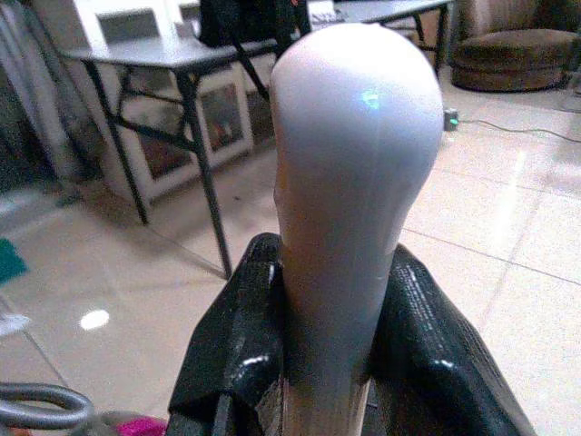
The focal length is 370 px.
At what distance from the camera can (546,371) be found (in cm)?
84.3

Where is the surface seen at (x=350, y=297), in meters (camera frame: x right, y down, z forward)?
(0.009, 0.013, 0.061)

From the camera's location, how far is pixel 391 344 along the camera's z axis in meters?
0.063

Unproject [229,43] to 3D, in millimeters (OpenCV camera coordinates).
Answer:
(-166, -450, 943)

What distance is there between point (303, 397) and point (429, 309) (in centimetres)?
3.4

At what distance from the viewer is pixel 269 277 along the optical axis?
0.065 meters

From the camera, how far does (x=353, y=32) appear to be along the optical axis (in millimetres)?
64

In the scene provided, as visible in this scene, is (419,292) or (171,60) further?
(171,60)

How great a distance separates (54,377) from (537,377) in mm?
1174

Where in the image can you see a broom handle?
(349,163)

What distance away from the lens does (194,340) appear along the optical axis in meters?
0.060

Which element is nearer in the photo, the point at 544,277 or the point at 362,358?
the point at 362,358

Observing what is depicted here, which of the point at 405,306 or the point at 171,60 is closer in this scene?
the point at 405,306

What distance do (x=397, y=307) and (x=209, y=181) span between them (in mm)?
969

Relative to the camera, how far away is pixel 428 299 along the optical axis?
0.063 m

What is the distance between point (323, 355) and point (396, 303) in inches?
0.65

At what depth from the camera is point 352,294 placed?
0.060 metres

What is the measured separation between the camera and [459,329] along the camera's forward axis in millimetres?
60
